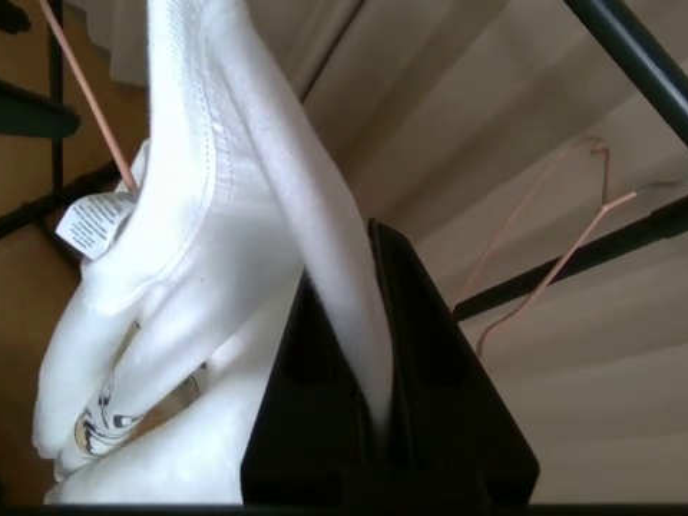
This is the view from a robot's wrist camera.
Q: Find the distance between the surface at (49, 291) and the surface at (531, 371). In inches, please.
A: 47.3 inches
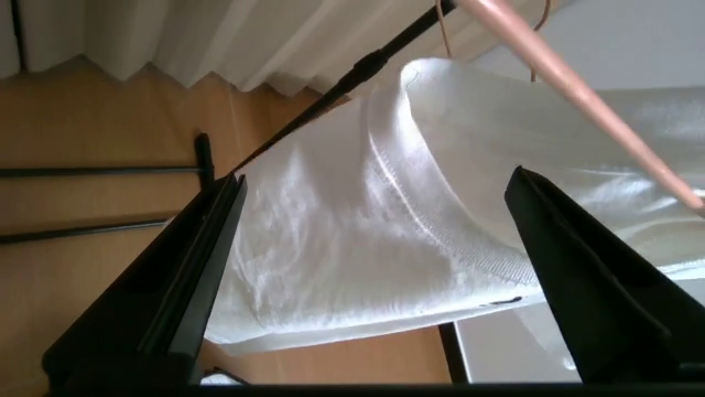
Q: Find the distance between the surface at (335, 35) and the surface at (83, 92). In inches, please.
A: 29.8 inches
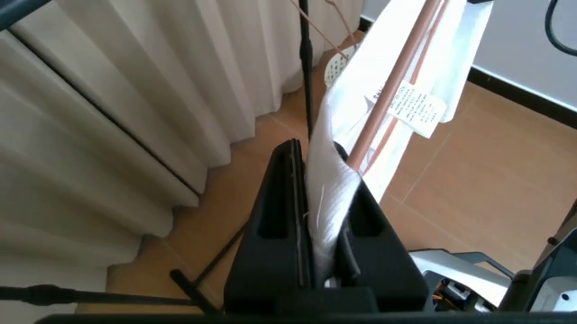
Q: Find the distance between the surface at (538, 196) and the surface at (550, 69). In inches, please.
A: 22.5 inches
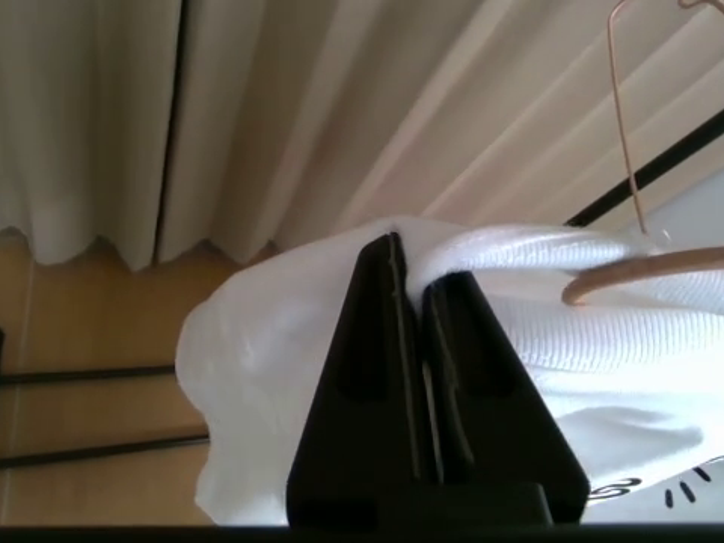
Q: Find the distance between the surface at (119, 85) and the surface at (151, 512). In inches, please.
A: 32.6 inches
